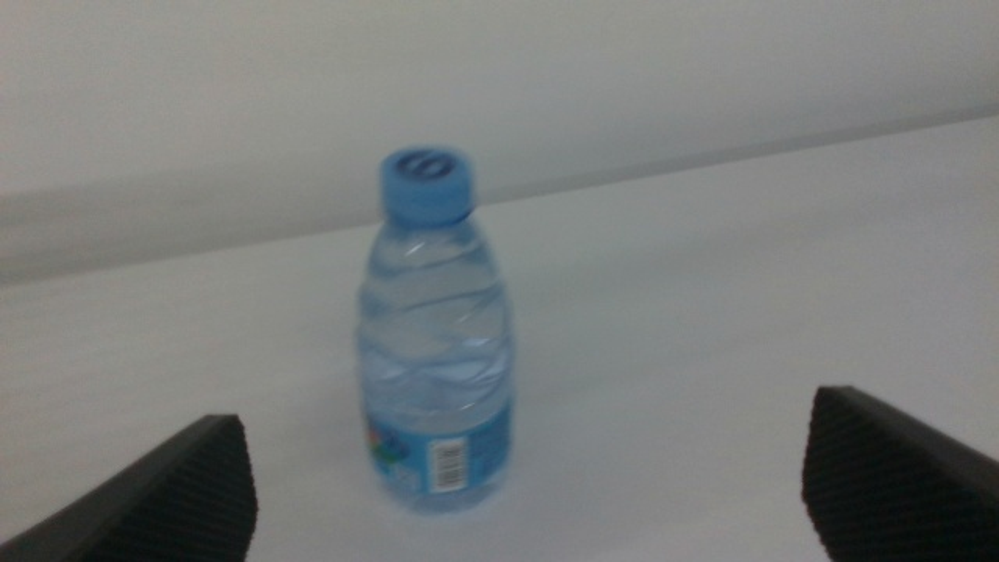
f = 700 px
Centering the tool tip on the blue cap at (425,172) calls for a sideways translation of 2.9cm left.
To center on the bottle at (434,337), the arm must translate left.
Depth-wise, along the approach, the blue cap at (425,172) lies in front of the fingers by 13.9cm.
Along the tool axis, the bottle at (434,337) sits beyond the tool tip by 13.8cm.
